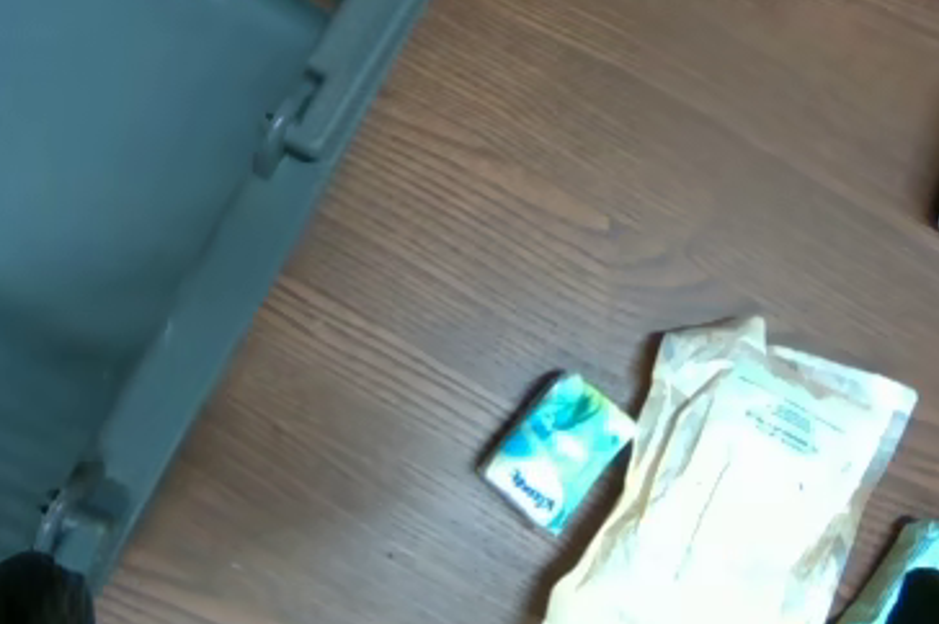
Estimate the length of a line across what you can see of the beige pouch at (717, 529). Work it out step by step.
Physical size ≈ 12.4 cm
Edges: (626, 489), (836, 581)
Apparent size = √((836 - 626)² + (581 - 489)²) = 229 px
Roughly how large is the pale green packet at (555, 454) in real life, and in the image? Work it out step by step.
Physical size ≈ 7.3 cm
Edges: (516, 505), (601, 395)
Apparent size = √((601 - 516)² + (505 - 395)²) = 139 px
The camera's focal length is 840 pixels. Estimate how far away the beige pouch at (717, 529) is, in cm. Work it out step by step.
Depth = focal length · physical size / apparent size = 840 · 12.4 / 229 = 45.5 cm
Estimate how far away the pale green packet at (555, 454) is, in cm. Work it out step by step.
Depth = focal length · physical size / apparent size = 840 · 7.3 / 139 = 44.1 cm
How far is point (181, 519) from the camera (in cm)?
43.7
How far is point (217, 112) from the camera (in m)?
0.440
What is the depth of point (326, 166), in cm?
19.4
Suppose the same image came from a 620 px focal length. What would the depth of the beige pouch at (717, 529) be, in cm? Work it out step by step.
Depth = focal length · physical size / apparent size = 620 · 12.4 / 229 = 33.6 cm
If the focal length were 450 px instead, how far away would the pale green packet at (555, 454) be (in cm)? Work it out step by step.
Depth = focal length · physical size / apparent size = 450 · 7.3 / 139 = 23.6 cm
